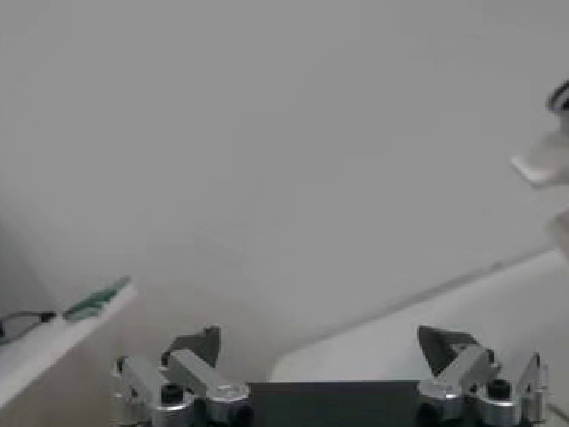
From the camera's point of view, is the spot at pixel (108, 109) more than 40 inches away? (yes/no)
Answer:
No
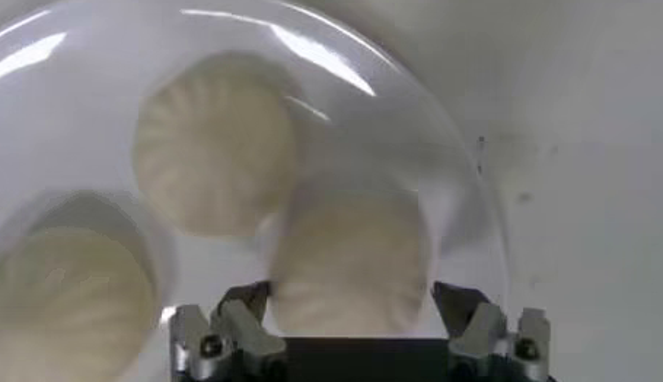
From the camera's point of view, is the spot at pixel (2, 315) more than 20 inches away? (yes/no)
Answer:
No
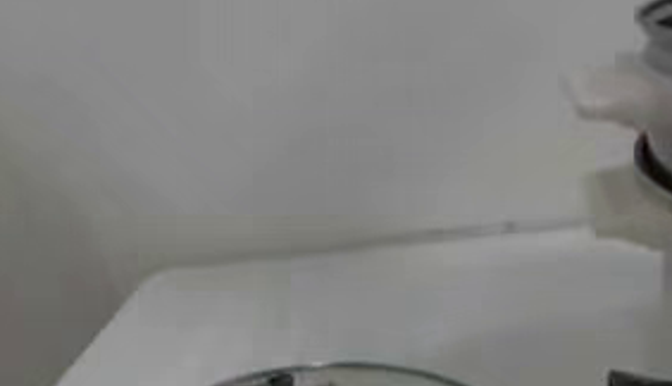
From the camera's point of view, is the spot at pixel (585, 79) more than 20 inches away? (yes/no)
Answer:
No
